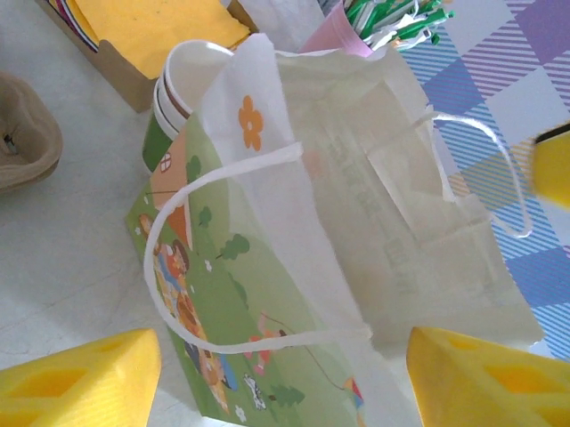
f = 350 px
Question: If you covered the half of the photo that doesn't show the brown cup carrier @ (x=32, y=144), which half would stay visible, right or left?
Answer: Left

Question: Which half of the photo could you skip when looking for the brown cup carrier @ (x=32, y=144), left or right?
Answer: Right

